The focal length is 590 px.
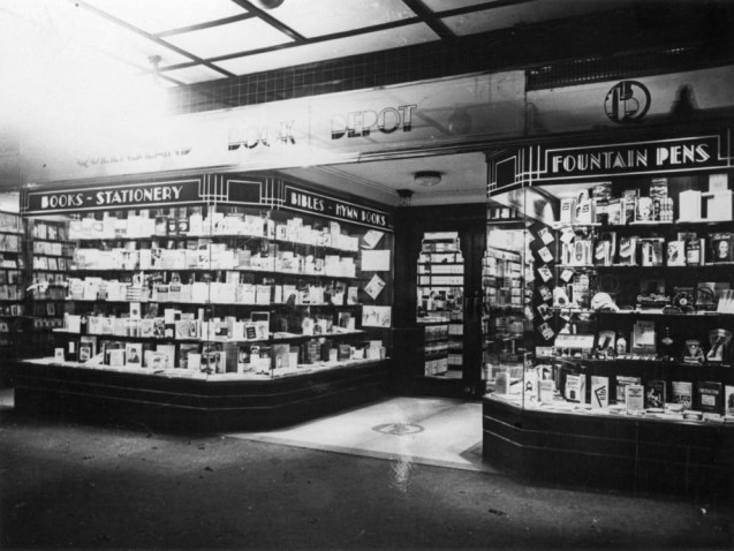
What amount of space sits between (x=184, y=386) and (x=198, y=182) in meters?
2.29

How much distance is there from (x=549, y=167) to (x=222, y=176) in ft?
11.7

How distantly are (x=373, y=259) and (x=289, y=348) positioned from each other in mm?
2403

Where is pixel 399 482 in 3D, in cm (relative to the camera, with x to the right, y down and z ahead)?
(26, 169, 484)

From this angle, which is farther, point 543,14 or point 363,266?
point 363,266

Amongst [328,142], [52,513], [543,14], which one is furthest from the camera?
[328,142]

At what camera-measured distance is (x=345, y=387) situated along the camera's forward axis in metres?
7.91

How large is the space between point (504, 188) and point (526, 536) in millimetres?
2992

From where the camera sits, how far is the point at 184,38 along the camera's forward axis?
5.26 metres

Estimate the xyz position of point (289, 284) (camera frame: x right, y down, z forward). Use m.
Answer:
(-0.98, 0.11, 7.50)

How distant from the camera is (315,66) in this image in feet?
19.2

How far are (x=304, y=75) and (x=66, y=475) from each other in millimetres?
4215

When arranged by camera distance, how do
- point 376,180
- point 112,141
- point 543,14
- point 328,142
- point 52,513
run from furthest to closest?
1. point 376,180
2. point 112,141
3. point 328,142
4. point 543,14
5. point 52,513

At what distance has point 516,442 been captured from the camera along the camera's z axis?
16.6ft

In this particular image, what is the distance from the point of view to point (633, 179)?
16.4 feet

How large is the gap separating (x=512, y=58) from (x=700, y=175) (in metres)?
1.81

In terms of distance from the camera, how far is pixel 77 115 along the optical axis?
7.00 meters

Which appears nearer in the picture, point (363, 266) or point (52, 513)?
point (52, 513)

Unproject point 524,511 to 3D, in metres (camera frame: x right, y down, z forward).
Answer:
(1.12, 1.68, 4.21)

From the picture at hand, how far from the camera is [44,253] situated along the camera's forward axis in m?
9.22

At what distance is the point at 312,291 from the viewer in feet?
25.9

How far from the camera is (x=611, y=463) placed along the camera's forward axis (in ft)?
15.4

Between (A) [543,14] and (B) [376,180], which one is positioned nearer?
(A) [543,14]
